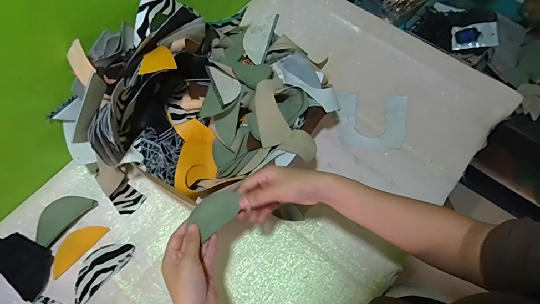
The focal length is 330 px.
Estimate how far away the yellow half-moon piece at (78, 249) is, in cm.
58.6
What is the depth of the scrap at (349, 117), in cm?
67.5
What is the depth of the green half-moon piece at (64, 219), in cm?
59.4
